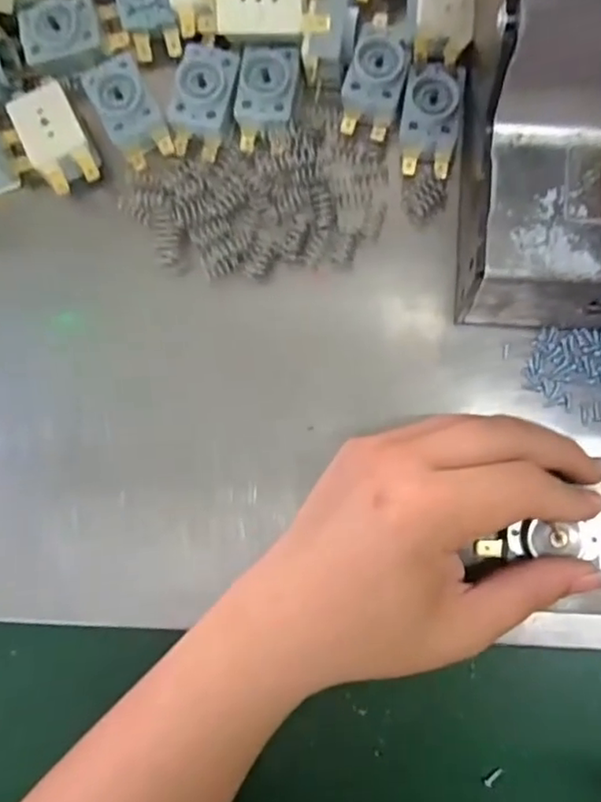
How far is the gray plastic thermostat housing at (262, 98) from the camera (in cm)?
29.0
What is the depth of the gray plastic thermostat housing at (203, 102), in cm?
28.9
